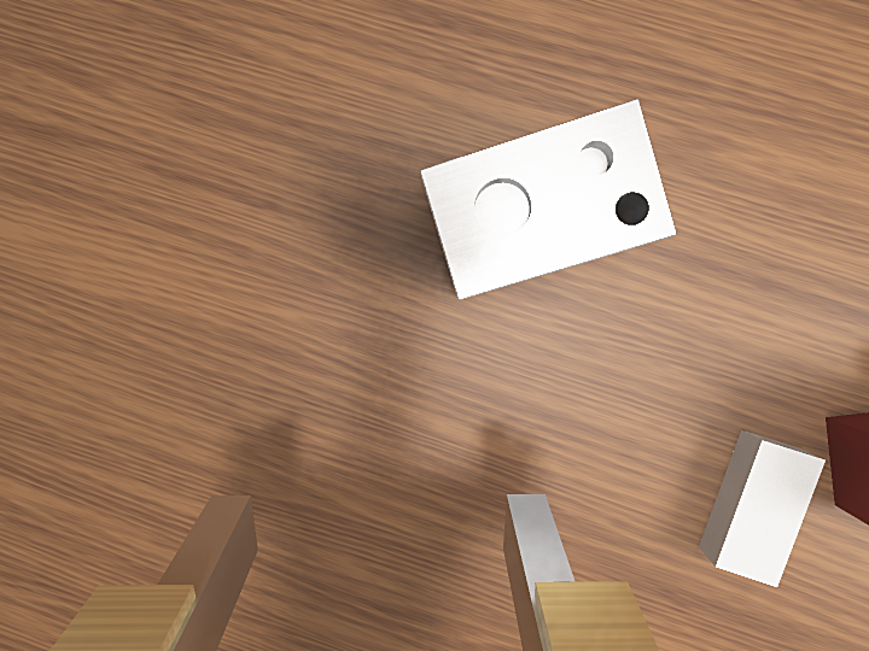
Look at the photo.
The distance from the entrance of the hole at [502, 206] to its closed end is 0.008 m.
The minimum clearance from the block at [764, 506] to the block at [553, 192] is 0.093 m.
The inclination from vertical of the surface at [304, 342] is 90°.
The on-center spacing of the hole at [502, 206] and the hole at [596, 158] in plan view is 0.034 m.
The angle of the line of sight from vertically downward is 6°.
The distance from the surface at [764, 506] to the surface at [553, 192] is 0.156 m.
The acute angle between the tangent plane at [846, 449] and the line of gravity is 0°.
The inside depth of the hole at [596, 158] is 0.008 m.
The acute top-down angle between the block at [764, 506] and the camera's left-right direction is 73°.
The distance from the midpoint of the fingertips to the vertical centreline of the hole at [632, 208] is 0.128 m.
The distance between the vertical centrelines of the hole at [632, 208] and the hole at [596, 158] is 0.021 m.
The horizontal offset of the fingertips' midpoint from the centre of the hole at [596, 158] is 0.135 m.
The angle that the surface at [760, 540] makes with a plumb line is 90°.
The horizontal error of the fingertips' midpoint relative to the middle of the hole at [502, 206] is 0.107 m.
